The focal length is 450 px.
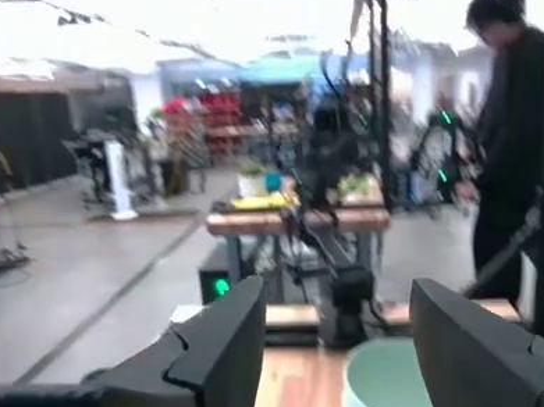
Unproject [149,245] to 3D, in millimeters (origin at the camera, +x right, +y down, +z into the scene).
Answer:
(-1243, 431, 4703)

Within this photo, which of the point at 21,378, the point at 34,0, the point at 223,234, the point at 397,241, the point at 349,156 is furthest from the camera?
the point at 34,0

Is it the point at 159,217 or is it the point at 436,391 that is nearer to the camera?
the point at 436,391

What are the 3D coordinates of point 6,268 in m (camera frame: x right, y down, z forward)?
(-2.434, 0.605, 4.281)

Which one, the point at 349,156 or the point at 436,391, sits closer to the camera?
the point at 436,391

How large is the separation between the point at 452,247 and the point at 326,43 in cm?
288.9

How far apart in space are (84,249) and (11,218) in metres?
1.634

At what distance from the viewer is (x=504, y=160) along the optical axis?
5.142 ft

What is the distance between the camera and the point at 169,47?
5.560 m

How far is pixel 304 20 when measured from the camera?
5.338 metres

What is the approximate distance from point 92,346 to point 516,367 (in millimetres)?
3058

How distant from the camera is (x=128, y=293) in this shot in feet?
11.635

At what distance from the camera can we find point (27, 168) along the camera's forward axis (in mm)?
5586

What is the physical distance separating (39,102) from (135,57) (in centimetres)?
127.2

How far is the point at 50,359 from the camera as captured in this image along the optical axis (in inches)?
105.00

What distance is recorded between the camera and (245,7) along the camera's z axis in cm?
536.1

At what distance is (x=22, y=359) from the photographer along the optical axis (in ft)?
8.849

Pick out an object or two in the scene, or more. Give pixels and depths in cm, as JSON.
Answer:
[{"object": "person", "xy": [511, 121], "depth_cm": 154.9}, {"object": "mint bowl", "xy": [393, 399], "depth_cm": 44.7}]
